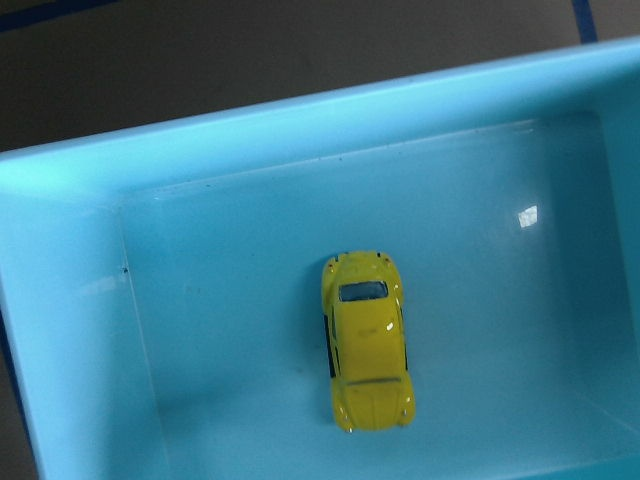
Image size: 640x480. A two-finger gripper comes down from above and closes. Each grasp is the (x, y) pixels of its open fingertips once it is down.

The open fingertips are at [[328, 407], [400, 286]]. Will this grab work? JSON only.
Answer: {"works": false, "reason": "slips"}

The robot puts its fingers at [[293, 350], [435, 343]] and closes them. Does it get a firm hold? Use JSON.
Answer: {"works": true}

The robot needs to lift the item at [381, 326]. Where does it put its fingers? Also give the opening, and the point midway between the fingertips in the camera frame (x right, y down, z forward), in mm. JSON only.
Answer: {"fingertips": [[307, 341], [416, 330]], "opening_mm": 65, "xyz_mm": [24, 58, 275]}

